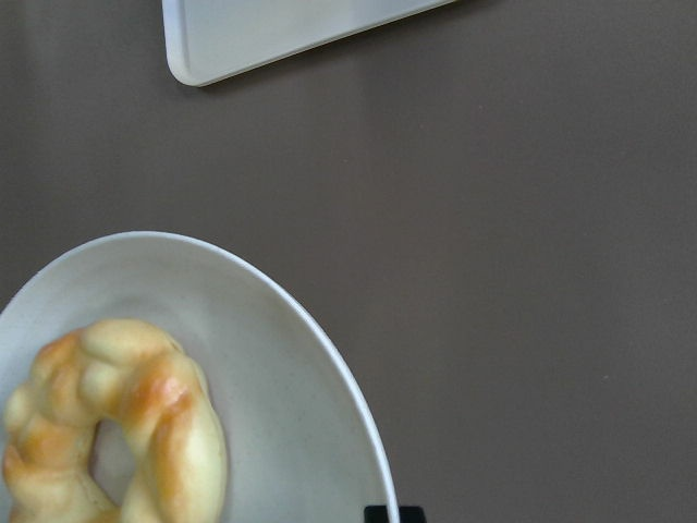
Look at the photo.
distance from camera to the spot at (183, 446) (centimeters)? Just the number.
16.5

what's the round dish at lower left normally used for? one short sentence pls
It's normally used for holding or serving food.

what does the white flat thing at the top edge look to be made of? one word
Plastic

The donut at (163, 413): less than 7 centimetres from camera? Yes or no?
No.

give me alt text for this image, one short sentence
A golden-brown braided bread ring in a pale bowl on a dark tabletop, with part of a white tray at the top.

